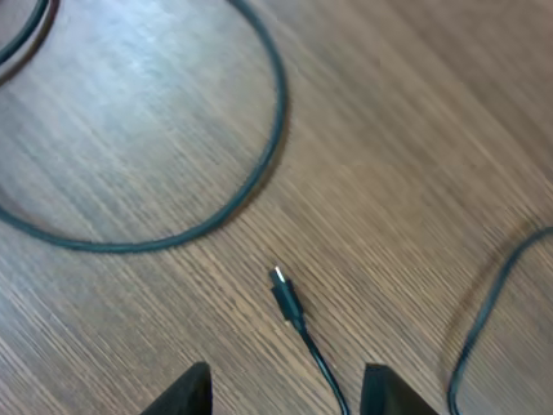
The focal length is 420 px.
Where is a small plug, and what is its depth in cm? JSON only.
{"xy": [285, 294], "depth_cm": 18.5}
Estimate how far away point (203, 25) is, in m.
0.192
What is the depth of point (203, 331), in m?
0.189
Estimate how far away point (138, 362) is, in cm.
18.8
